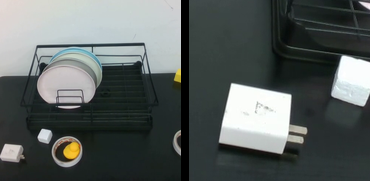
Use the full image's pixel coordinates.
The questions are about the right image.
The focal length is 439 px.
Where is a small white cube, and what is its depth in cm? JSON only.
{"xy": [352, 80], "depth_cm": 41.4}
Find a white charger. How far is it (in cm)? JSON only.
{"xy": [258, 119], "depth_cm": 35.8}
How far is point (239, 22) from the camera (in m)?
0.491
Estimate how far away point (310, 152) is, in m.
0.372
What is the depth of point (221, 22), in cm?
48.5
